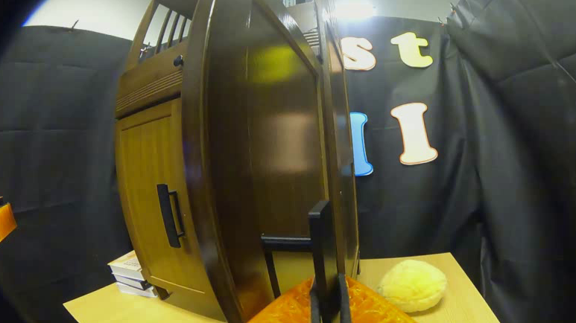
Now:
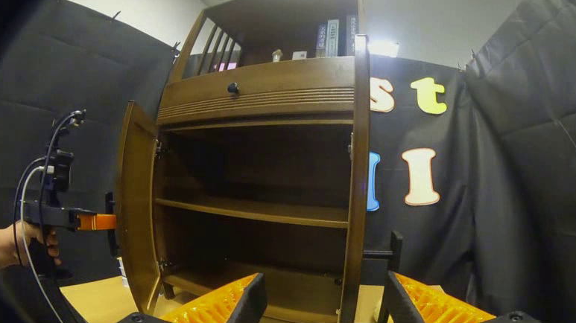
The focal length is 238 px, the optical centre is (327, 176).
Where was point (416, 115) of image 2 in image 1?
[400, 70]
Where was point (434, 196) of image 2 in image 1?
[431, 153]
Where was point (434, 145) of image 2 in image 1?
[425, 99]
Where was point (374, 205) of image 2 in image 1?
[366, 169]
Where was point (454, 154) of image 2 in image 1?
[447, 106]
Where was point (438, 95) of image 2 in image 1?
[422, 49]
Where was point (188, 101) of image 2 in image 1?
[141, 86]
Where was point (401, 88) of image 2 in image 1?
[381, 45]
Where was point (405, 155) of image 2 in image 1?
[394, 112]
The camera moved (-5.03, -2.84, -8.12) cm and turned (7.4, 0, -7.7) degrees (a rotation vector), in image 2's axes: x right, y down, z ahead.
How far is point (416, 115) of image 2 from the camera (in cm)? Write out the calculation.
In image 1: (400, 70)
Lens distortion: too large to triangulate
Estimated depth ≈ 111.9 cm
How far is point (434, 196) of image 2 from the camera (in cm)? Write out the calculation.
In image 1: (431, 153)
Lens distortion: too large to triangulate
Estimated depth ≈ 102.9 cm
